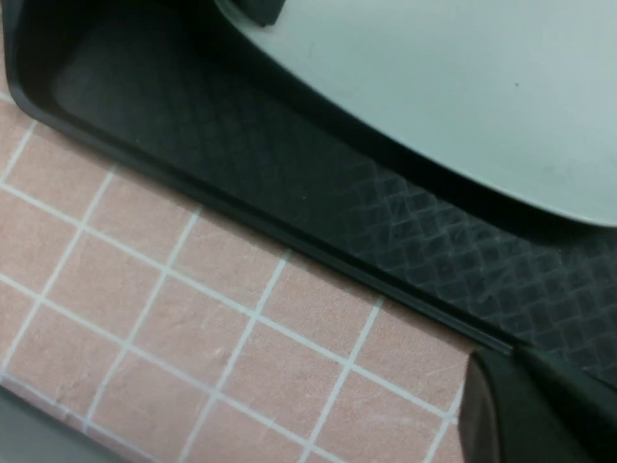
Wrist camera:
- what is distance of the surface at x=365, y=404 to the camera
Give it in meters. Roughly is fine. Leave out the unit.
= 0.27
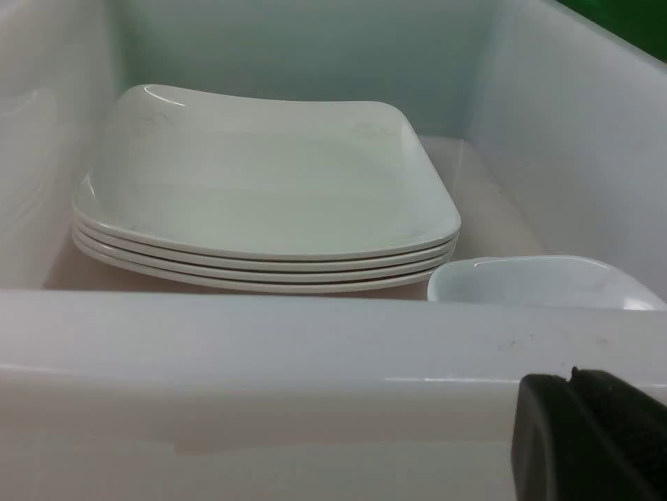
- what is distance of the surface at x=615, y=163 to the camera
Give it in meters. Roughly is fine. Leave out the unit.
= 0.38
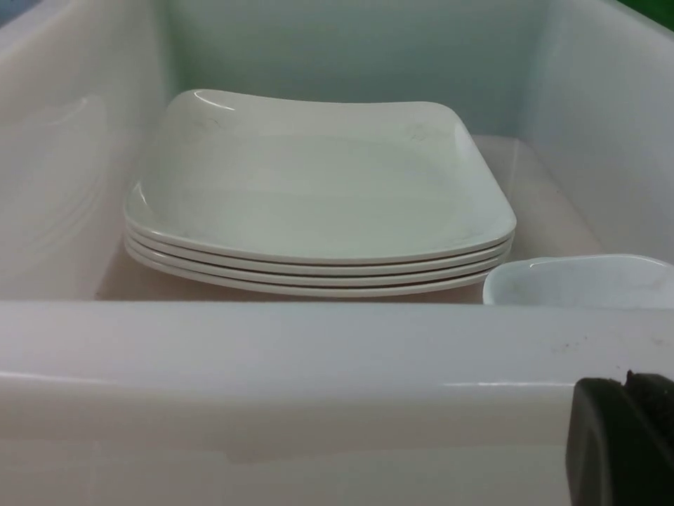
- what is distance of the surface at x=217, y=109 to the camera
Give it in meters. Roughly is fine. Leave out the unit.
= 0.51
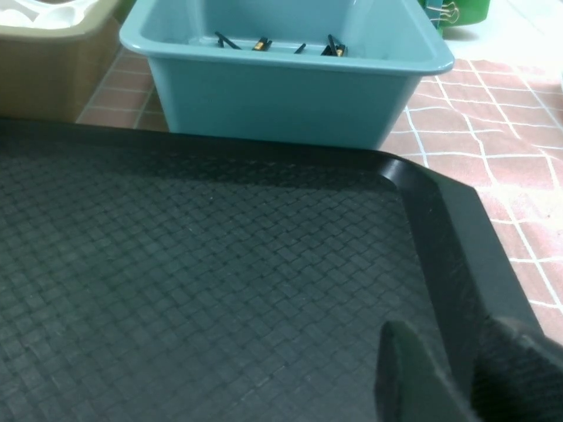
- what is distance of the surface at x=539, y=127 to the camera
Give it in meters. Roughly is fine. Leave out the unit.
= 0.51
